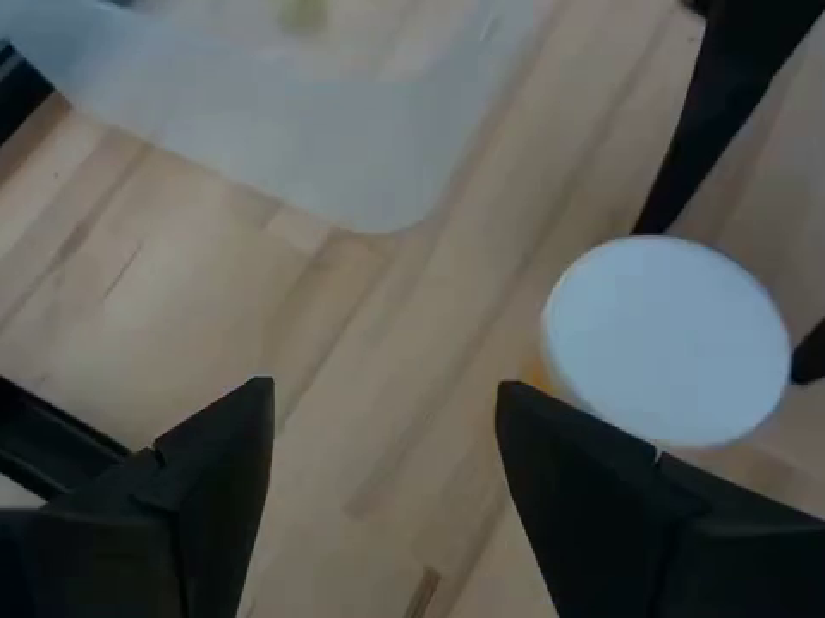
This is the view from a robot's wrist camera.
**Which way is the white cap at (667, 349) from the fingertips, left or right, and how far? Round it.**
right 0.05 meters

